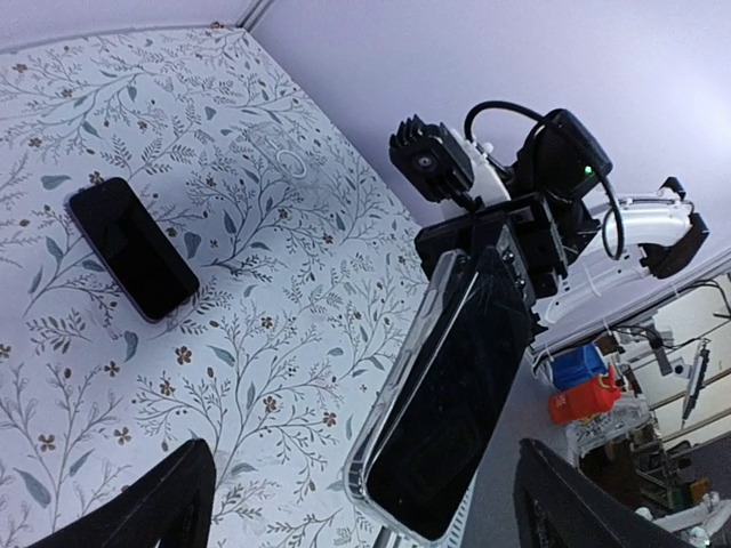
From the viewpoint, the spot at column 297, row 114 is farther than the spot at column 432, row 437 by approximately 49.4 centimetres.
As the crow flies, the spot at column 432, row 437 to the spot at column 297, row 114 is 61.9 centimetres.
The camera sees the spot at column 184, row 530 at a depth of 7.6 centimetres.
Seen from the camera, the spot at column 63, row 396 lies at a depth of 22.3 centimetres.
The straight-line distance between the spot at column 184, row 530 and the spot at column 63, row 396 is 23.4 centimetres.
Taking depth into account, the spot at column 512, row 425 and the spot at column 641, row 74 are 69.3 centimetres apart.
